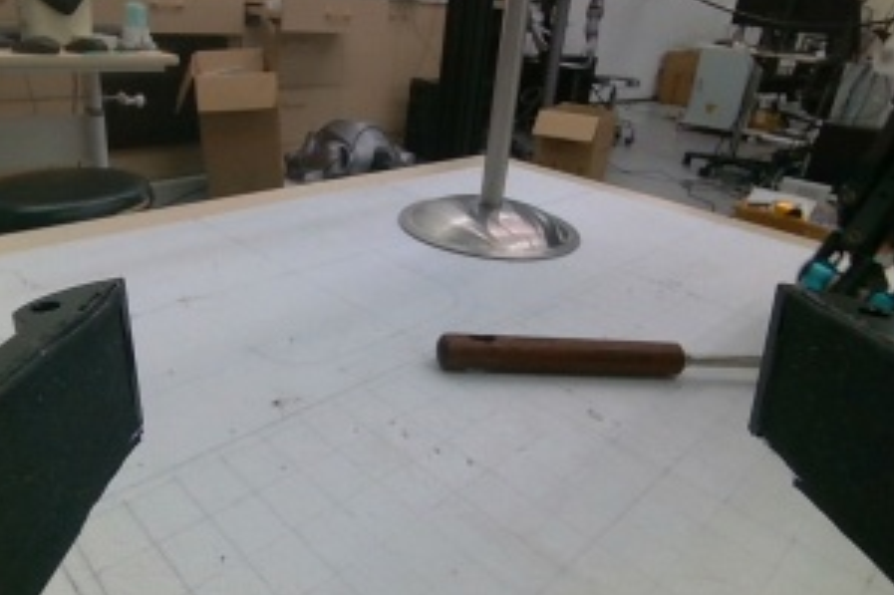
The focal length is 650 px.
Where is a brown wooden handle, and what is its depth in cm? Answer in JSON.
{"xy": [491, 354], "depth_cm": 32.7}
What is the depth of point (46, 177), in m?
1.256
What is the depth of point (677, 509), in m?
0.250
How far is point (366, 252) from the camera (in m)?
0.476
